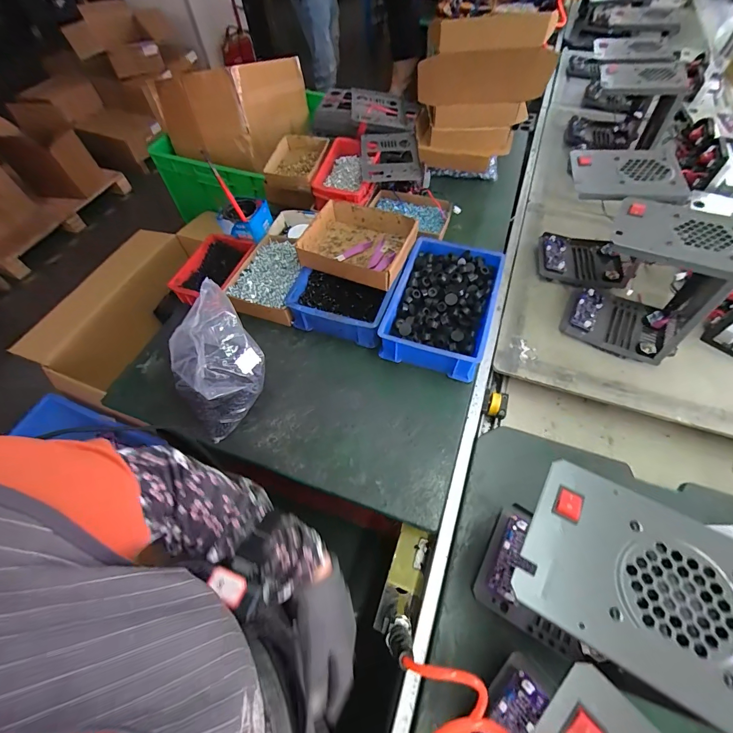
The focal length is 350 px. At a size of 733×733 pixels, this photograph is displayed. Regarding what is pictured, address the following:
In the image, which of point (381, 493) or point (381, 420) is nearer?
point (381, 493)

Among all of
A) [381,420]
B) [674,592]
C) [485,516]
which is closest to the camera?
[674,592]

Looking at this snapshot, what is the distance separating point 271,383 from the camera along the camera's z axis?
722 millimetres

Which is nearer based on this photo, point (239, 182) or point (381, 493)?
point (381, 493)

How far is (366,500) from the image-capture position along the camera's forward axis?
0.592 metres

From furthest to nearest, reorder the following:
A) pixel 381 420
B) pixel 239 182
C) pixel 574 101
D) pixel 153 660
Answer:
pixel 574 101
pixel 239 182
pixel 381 420
pixel 153 660

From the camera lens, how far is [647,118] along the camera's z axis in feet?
3.506

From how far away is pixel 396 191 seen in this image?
97.7cm

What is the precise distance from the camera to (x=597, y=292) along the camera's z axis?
0.799 m

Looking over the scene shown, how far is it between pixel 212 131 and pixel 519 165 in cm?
103.2

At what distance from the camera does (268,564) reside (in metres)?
0.371

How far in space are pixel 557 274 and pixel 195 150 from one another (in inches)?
51.76

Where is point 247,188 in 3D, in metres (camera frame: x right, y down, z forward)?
(-0.395, -0.590, 1.161)

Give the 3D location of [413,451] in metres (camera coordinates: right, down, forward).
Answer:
(0.085, 0.154, 0.632)

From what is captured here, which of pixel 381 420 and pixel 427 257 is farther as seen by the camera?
pixel 427 257

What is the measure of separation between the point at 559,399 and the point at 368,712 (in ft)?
2.445

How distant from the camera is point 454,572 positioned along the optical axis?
0.533m

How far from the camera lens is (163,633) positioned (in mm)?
213

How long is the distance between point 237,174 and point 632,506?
1294mm

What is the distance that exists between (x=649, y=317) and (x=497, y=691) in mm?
751

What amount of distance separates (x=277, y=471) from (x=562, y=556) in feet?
1.494

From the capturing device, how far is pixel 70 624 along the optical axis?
177 mm

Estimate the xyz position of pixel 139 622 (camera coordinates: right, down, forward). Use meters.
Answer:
(-0.133, 0.150, 0.205)
